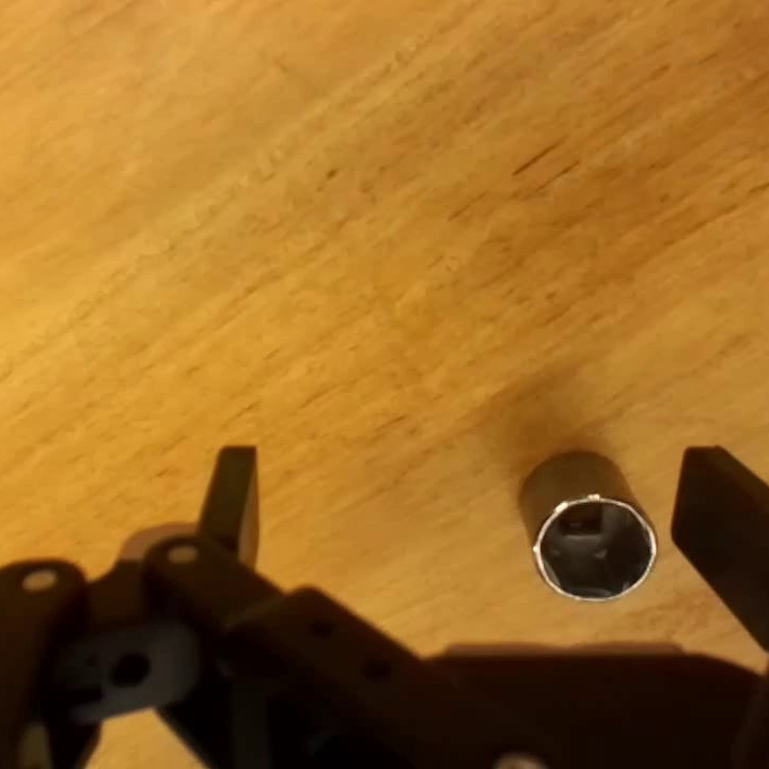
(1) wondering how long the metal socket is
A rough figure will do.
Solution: 4 cm
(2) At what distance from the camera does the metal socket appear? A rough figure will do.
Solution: 18 cm
